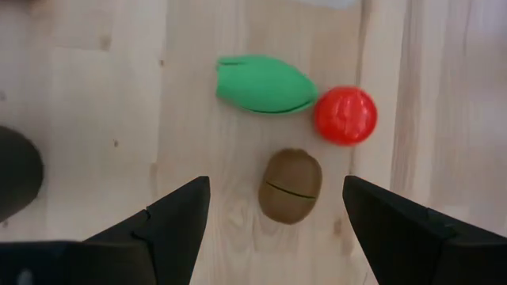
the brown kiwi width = 49 millimetres
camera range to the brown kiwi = 211 millimetres
